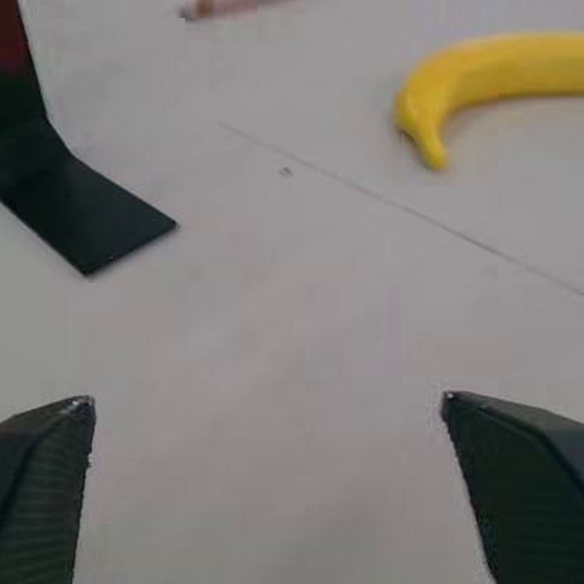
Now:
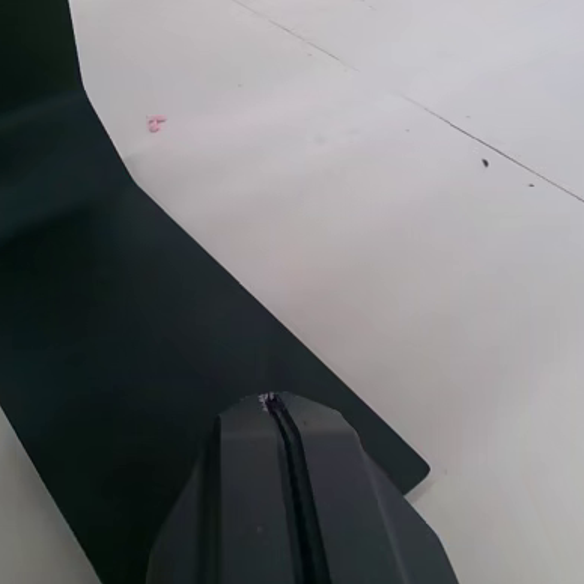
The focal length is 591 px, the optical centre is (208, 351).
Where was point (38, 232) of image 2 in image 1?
[16, 172]
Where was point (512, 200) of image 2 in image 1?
[238, 146]
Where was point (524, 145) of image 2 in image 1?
[252, 123]
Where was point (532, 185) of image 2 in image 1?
[250, 139]
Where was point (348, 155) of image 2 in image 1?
[163, 136]
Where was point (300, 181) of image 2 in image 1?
[137, 148]
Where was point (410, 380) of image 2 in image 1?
[170, 207]
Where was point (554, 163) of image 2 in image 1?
[265, 129]
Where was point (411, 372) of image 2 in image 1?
[171, 204]
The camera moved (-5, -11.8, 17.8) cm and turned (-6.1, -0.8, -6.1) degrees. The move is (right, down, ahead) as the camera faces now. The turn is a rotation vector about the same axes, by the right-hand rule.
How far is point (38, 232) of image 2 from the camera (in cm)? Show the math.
Same point in image 1: (16, 172)
Lens distortion: small
With the camera's turn undone = (16, 172) rotated by (6.1, 0.8, 6.1) degrees = (42, 82)
Parallax in y = 82 - 232 = -150 px
Pixels from centre = 82 - 351 = -269 px
Depth = (focal length * move down - pixels from centre * move ahead) / parallax = (591 * (-11.8) - (-269) * 17.8) / (-150) = (-6973.8 - (-4788.2)) / (-150) = -2185.6 / (-150) = 14.6 cm
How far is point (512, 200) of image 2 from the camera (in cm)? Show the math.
Same point in image 1: (238, 146)
Lens distortion: small
With the camera's turn undone = (238, 146) rotated by (6.1, 0.8, 6.1) degrees = (274, 77)
Parallax in x = 274 - 512 = -238 px
Pixels from centre = 274 - 208 = 66 px
Depth = (focal length * move right - pixels from centre * move ahead) / parallax = (591 * (-5) - 66 * 17.8) / (-238) = (-2955 - 1174.8) / (-238) = -4129.8 / (-238) = 17.4 cm
